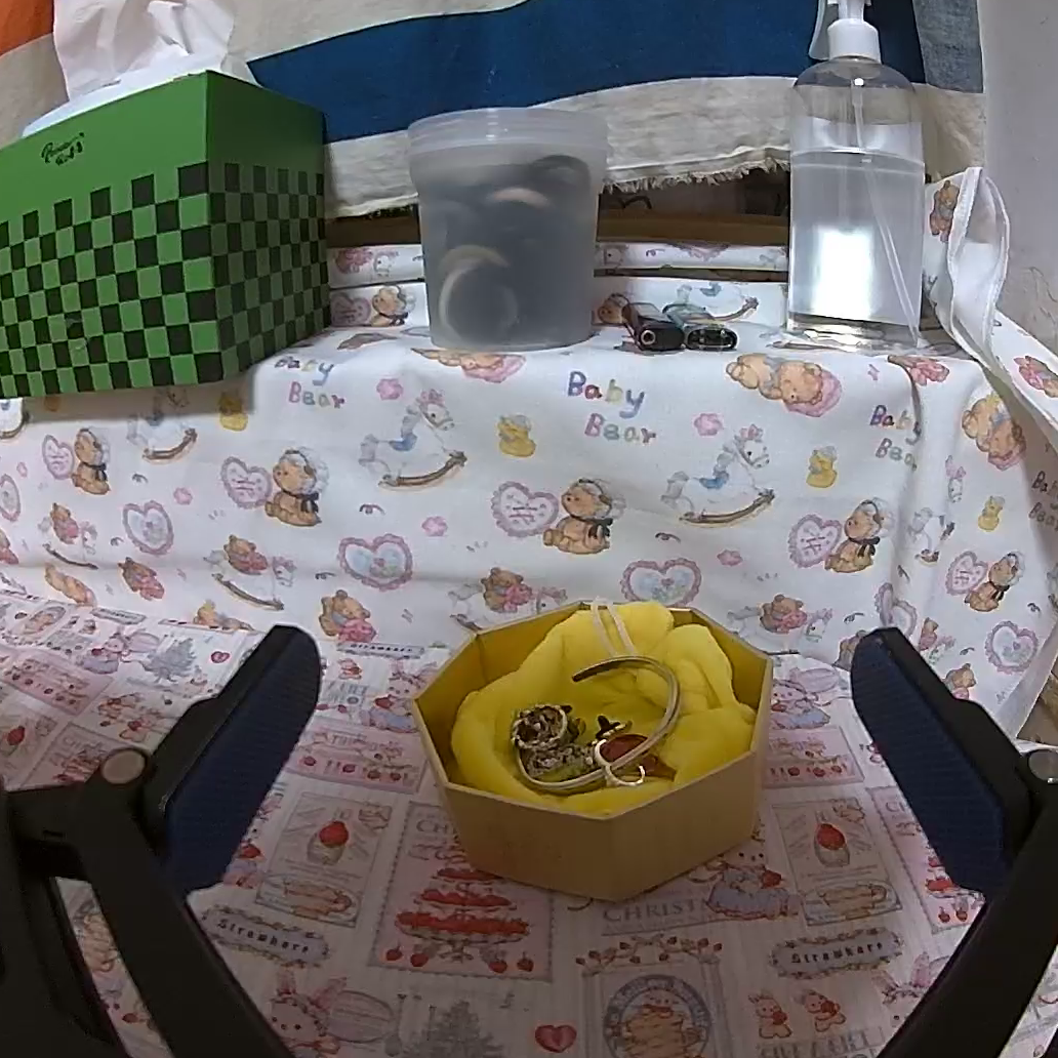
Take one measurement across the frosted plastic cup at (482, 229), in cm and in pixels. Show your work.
True size: about 7.7 cm
Edge pixels: (420, 229), (595, 229)
Size in the image = 595 - 420 = 175 px
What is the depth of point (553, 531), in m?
0.28
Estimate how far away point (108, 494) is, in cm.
26.4
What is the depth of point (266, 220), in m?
0.25
